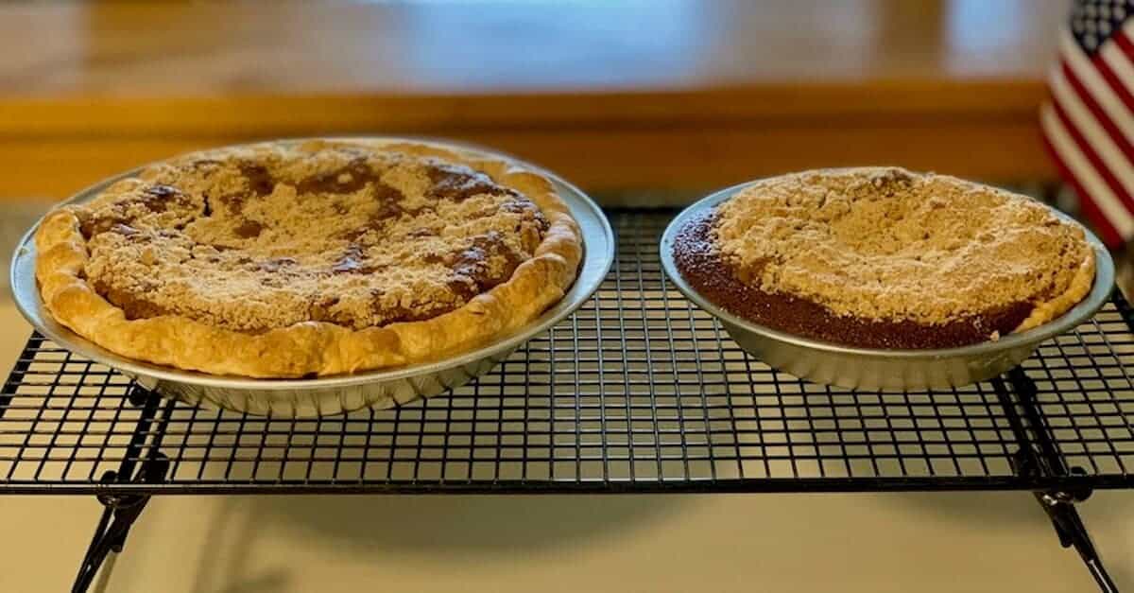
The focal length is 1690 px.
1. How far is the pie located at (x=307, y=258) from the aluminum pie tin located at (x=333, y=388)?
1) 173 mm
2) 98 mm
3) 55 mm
2
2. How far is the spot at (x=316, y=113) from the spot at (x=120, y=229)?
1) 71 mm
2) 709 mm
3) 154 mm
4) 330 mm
4
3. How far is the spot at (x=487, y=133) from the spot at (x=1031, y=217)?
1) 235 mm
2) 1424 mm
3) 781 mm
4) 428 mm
4
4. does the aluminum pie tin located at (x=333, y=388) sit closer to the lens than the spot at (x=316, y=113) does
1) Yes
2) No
1
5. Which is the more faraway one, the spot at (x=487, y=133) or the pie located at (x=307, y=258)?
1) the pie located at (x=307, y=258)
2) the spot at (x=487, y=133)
2
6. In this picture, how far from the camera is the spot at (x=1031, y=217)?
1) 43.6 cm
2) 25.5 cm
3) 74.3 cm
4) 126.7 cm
3
